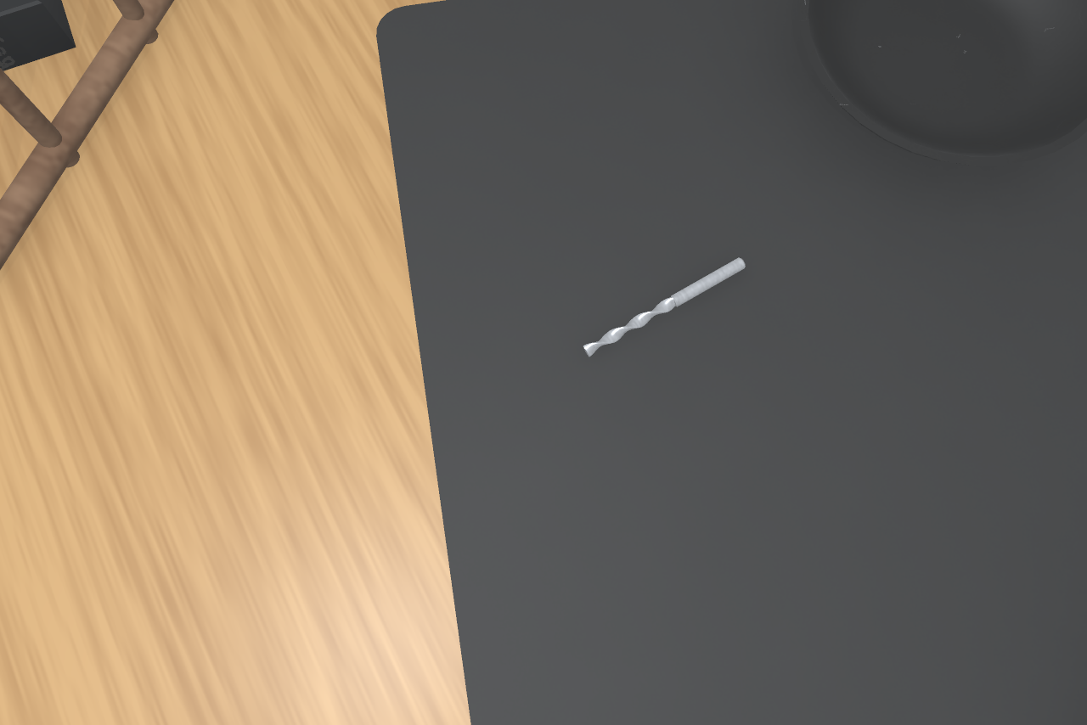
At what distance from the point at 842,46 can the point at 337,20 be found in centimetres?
17.1

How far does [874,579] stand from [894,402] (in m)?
0.052

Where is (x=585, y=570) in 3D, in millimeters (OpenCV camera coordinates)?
(12, 57, 238)

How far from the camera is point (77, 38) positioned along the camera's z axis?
29.4 cm

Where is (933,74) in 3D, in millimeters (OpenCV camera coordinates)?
(129, -95, 286)

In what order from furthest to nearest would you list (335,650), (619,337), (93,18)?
(93,18) > (619,337) > (335,650)

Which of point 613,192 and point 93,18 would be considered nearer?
point 613,192

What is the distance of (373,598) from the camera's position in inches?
9.29

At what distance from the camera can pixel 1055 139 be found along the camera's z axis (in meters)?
0.262

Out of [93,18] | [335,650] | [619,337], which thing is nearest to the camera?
[335,650]

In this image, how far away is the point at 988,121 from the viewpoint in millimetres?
280

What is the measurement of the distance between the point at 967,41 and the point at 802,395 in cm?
13.9

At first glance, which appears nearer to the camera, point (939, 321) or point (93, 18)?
point (939, 321)

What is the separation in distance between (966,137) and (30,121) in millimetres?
288

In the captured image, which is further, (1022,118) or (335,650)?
(1022,118)

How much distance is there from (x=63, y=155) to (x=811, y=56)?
23.6 cm

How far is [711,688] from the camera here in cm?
22.9

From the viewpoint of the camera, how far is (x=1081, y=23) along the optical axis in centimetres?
28.1

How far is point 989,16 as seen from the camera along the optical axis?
0.293 m

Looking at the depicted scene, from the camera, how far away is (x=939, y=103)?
28.2 cm

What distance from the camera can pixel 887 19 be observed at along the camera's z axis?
0.293 m

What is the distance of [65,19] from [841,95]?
0.258m

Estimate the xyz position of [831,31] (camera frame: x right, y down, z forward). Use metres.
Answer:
(0.096, -0.110, 0.286)
